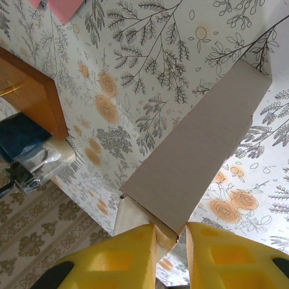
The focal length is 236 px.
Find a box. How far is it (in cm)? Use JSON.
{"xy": [198, 150], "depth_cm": 11.1}
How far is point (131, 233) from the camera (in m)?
0.080
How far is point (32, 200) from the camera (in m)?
0.747
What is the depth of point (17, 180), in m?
0.384
